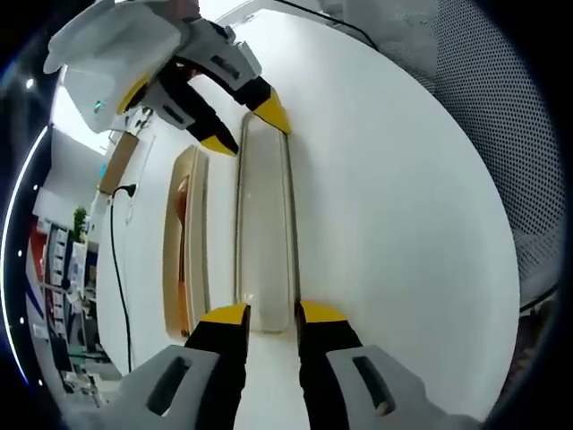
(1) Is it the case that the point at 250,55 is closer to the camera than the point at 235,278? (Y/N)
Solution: Y.
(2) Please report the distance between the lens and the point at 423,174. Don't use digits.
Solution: Ten centimetres.
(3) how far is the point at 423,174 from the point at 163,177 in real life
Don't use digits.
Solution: Thirty-eight centimetres.
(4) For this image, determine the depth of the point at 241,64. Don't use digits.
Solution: Ten centimetres.
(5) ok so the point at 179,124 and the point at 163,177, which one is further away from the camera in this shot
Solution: The point at 163,177.
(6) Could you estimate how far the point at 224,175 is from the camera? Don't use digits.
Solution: Twenty centimetres.
